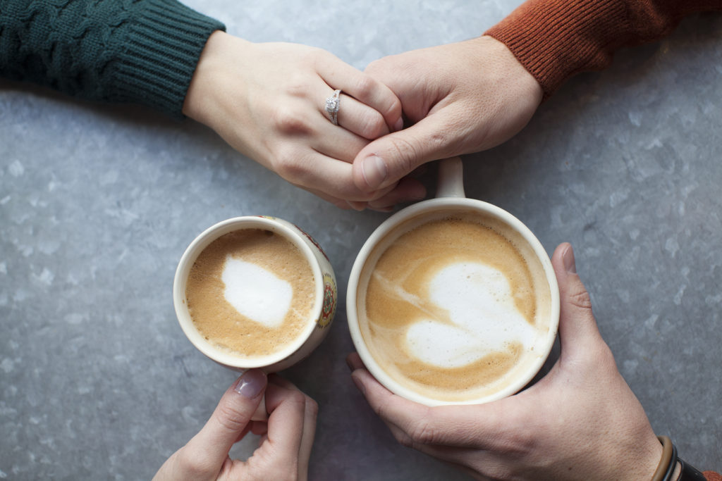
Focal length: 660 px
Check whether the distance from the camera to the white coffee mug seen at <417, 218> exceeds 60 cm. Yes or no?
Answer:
no
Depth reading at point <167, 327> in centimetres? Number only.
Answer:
43.8
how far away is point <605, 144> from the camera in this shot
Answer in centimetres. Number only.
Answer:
43.5
